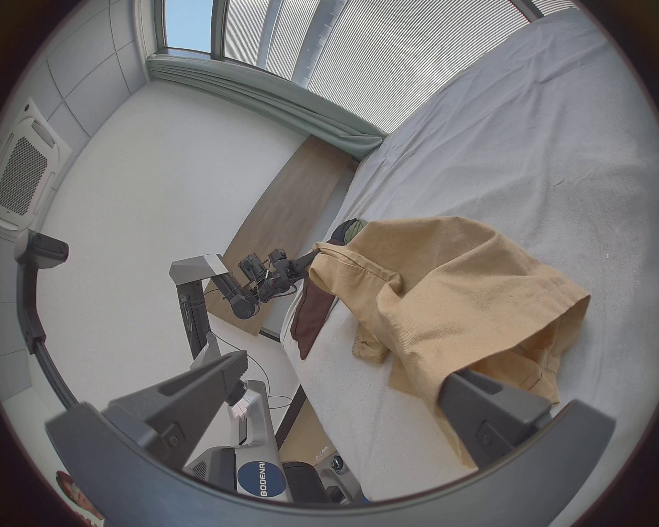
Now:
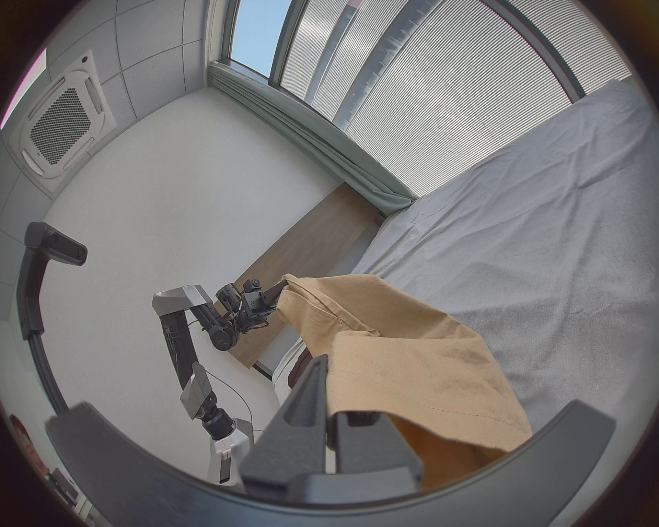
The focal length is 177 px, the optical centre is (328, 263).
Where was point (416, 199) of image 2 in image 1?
[386, 136]
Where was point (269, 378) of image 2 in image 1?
[277, 340]
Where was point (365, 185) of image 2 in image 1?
[331, 132]
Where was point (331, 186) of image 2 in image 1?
[297, 142]
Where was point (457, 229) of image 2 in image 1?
[425, 147]
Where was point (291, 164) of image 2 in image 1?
[252, 129]
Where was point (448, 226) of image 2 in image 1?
[417, 148]
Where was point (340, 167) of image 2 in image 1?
[302, 120]
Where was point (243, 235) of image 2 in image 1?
[220, 210]
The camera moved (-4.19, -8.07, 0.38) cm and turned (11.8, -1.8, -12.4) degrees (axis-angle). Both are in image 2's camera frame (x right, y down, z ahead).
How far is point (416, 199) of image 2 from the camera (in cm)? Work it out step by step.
Match in image 1: (386, 136)
Lens distortion: too large to triangulate
Estimated depth ≈ 119.3 cm
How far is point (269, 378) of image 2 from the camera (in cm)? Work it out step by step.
Match in image 1: (277, 340)
Lens distortion: too large to triangulate
Estimated depth ≈ 88.9 cm
